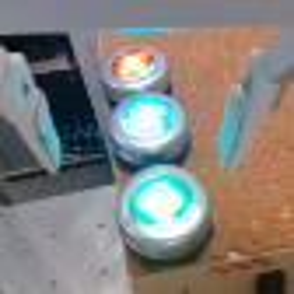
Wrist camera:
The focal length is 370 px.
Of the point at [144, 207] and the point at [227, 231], the point at [144, 207] is higher.
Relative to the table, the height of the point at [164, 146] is 0.03 metres.
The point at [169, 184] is 0.04 metres above the table.
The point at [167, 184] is 0.04 metres above the table.
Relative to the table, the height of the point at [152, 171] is 0.04 metres.
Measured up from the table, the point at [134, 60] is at 0.04 metres.
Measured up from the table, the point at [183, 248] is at 0.02 metres.
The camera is 0.26 metres above the table.
